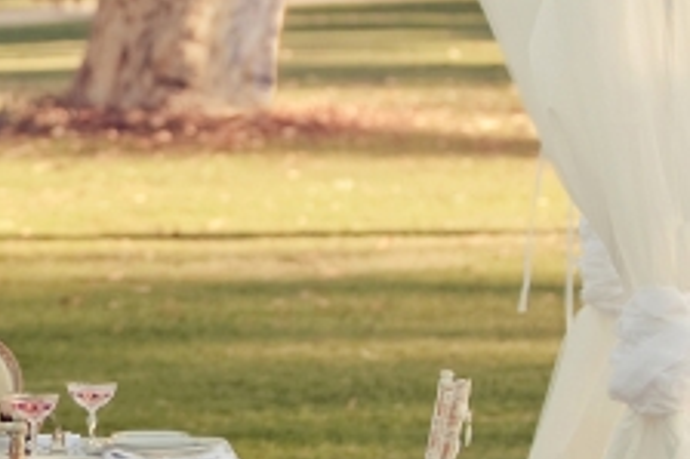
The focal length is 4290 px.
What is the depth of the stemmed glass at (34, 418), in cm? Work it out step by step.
Edge pixels: (0, 403), (58, 403)
Physical size ~ 12.7 cm
Size in pixels = 58 - 0 = 58 px
Depth = focal length * physical size / size in pixels = 4290 * 12.7 / 58 = 939.4 cm
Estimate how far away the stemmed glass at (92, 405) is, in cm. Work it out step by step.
Edge pixels: (91, 382), (92, 438)
Physical size ~ 12.5 cm
Size in pixels = sqrt((92 - 91)**2 + (438 - 382)**2) = 56 px
Depth = focal length * physical size / size in pixels = 4290 * 12.5 / 56 = 957.6 cm
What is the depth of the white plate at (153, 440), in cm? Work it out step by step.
Edge pixels: (109, 443), (206, 439)
Physical size ~ 22.1 cm
Size in pixels = sqrt((206 - 109)**2 + (443 - 439)**2) = 97 px
Depth = focal length * physical size / size in pixels = 4290 * 22.1 / 97 = 977.4 cm
